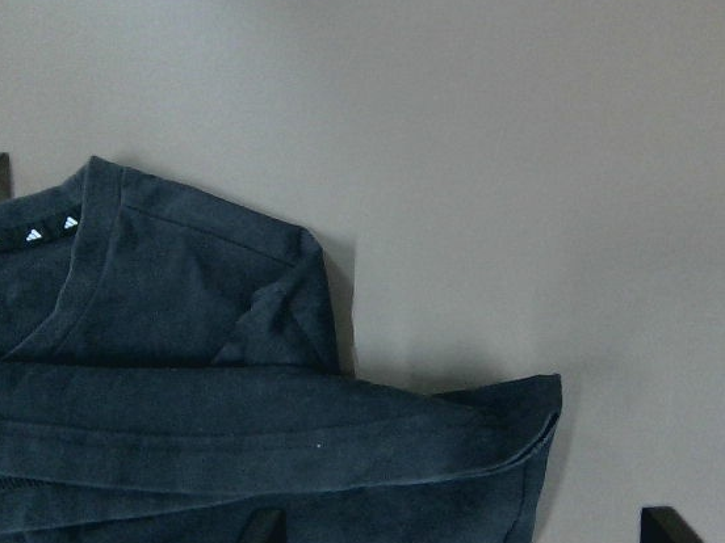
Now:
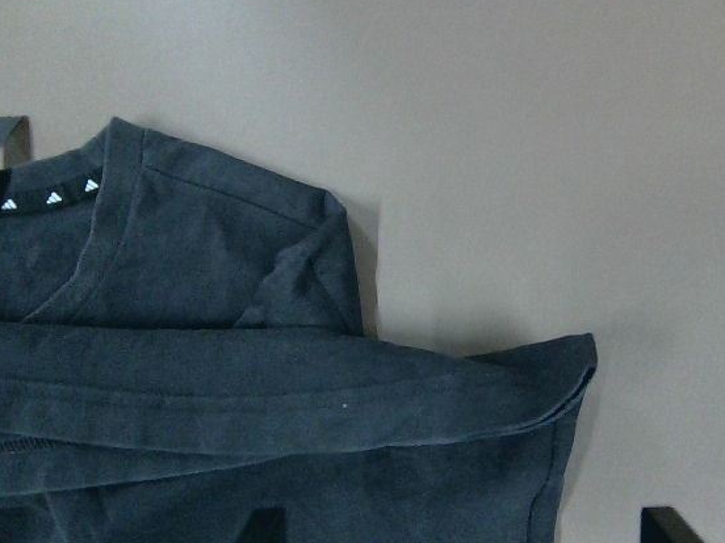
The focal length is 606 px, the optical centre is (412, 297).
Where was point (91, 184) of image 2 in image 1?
[70, 221]
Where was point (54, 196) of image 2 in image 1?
[34, 233]
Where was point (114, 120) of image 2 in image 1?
[93, 158]
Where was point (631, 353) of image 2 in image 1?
[602, 387]
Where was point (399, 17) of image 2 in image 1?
[374, 54]
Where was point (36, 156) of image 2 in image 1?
[16, 194]
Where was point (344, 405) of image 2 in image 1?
[319, 445]
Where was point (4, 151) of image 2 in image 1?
out of view
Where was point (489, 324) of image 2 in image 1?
[463, 359]
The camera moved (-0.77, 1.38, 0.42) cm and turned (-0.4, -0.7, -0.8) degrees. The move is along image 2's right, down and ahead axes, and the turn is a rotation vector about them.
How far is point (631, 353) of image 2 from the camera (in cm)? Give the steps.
Match in image 1: (602, 387)
Lens distortion: small
Corrected for the turn = (602, 387) rotated by (0.4, 0.7, 0.8) degrees = (609, 386)
Shift in y = 386 - 353 = 33 px
Pixels from centre = 386 - 297 = 89 px
Depth = (focal length × move down - pixels from centre × move ahead) / shift = (606 × 1.38 - 89 × 0.42) / 33 = (836.28 - 37.38) / 33 = 798.9 / 33 = 24.2 cm
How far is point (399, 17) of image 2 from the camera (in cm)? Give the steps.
Match in image 1: (374, 54)
Lens distortion: small
Corrected for the turn = (374, 54) rotated by (0.4, 0.7, 0.8) degrees = (385, 49)
Shift in y = 49 - 17 = 32 px
Pixels from centre = 49 - 297 = -248 px
Depth = (focal length × move down - pixels from centre × move ahead) / shift = (606 × 1.38 - (-248) × 0.42) / 32 = (836.28 - (-104.16)) / 32 = 940.44 / 32 = 29.4 cm
